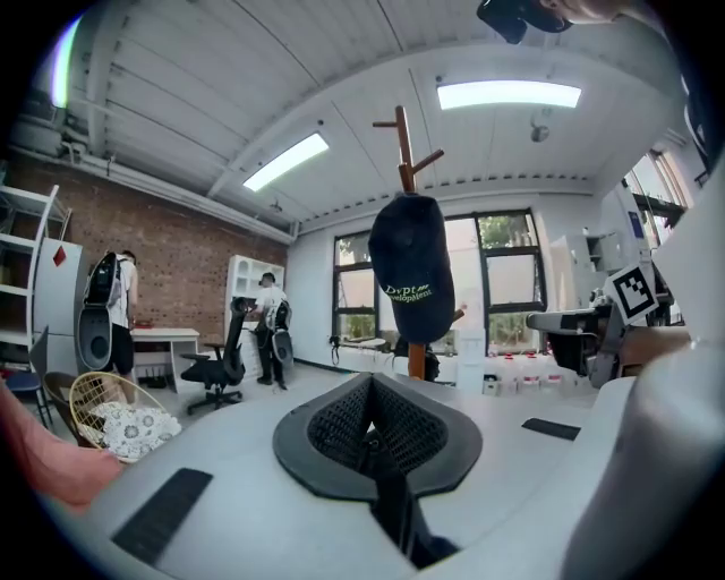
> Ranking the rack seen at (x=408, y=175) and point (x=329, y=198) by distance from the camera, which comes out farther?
Point (x=329, y=198) is more distant.
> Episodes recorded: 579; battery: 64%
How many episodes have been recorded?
579 episodes have been recorded.
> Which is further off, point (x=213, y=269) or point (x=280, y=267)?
Point (x=280, y=267) is further.
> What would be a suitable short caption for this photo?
Fisheye view of a workspace with a coat rack
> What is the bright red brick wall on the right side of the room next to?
The brick wall is brownish and on the left.
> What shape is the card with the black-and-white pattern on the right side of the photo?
Square
